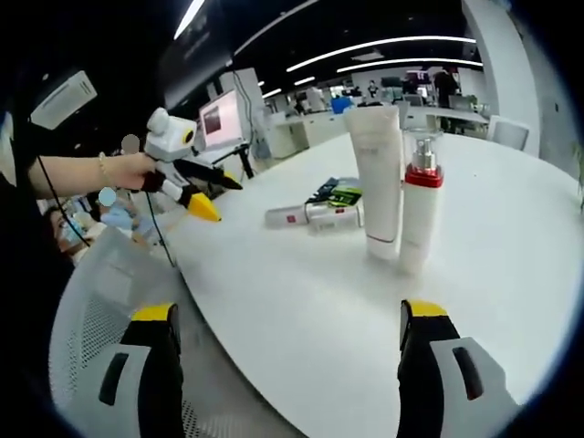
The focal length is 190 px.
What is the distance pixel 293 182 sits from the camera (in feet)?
1.84

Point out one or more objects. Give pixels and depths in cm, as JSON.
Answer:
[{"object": "pump bottle", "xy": [419, 212], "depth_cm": 15.4}, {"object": "white tube", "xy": [377, 181], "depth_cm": 18.6}]

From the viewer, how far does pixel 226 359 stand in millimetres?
178

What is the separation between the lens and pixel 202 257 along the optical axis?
1.188 feet

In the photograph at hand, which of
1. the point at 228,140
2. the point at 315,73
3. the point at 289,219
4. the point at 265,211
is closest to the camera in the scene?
the point at 289,219

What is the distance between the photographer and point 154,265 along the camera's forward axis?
0.31 metres

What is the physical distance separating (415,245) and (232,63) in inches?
27.16

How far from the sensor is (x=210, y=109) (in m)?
0.77

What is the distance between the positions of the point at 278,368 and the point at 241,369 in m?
0.04

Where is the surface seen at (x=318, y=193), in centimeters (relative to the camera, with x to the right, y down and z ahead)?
(6.7, -6.2, 44.6)

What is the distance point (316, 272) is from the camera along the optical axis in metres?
0.26

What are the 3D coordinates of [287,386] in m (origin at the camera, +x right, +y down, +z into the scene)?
(-0.001, 0.158, 0.133)

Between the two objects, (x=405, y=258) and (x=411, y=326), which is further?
(x=405, y=258)

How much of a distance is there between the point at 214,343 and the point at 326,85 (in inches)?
230.72

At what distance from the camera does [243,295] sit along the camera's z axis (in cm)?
25.4

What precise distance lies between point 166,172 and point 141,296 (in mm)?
197

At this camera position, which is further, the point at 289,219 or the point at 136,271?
the point at 289,219

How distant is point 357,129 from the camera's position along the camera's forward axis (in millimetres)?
174
